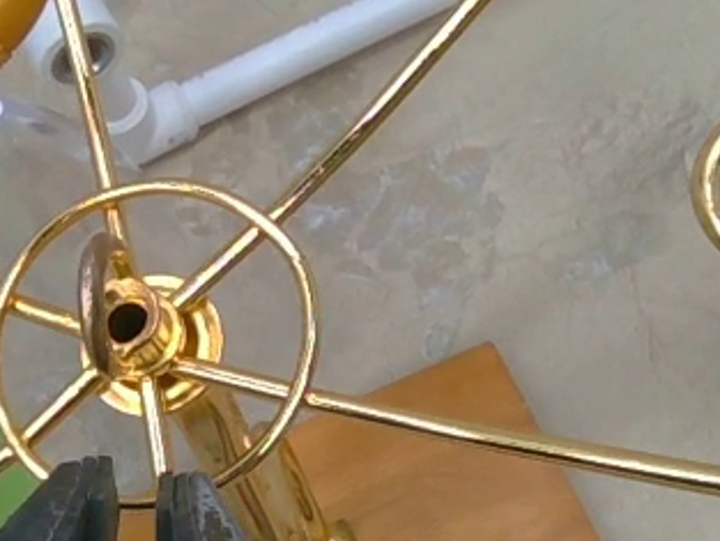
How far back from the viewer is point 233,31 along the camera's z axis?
563 mm

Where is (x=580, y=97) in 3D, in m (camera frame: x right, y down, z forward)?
(0.108, -0.087, 0.533)

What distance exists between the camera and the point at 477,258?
503 mm

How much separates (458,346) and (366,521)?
9.8 cm

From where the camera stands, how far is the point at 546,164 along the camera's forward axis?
52.0 centimetres

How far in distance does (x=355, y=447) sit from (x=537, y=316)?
11.0 cm

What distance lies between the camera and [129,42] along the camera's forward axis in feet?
1.850

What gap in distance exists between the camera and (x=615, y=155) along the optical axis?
520 millimetres

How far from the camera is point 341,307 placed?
498 mm

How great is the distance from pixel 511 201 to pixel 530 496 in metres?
0.150

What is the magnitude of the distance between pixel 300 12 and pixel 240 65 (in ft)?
0.206

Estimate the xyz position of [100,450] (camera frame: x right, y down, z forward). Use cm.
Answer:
(-12.9, 8.9, 47.6)

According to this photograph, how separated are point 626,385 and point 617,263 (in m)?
0.060

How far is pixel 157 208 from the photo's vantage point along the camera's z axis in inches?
20.61

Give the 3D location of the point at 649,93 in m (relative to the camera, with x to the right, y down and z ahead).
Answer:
(0.140, -0.088, 0.531)

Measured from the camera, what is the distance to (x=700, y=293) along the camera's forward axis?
492 millimetres

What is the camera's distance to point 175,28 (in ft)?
1.854

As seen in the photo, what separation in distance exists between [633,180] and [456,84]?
0.332ft
